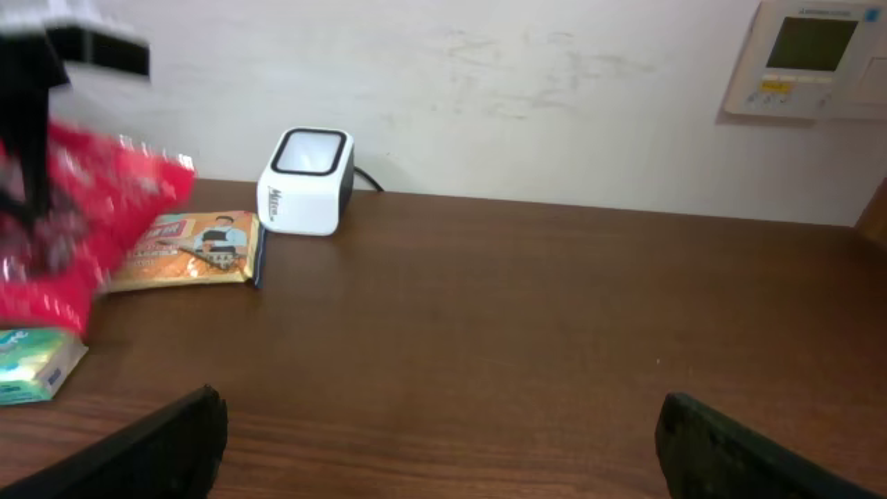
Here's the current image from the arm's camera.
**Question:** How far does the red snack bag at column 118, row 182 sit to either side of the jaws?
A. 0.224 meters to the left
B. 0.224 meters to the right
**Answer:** A

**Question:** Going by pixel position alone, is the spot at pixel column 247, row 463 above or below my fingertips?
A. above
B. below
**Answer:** B

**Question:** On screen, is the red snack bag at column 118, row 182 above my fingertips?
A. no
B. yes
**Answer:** B

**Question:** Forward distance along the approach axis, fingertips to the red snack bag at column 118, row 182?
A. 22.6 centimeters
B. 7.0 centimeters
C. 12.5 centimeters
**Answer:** A

